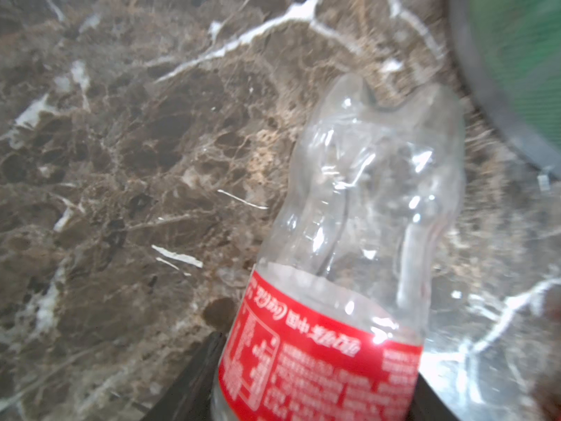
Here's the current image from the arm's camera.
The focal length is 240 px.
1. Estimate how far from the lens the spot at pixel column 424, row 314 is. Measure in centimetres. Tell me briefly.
Depth: 12.3 cm.
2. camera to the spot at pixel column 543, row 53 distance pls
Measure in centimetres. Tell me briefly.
Looks like 11.3 cm.
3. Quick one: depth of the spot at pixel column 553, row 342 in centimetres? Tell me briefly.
Roughly 12.9 cm from the viewpoint.
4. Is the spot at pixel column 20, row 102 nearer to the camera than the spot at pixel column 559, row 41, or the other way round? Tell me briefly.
Closer: the spot at pixel column 559, row 41
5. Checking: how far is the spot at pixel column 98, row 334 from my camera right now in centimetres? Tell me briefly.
Roughly 11.7 cm from the viewpoint.
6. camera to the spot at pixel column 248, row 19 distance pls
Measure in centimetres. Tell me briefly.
Somewhere near 14.8 cm.
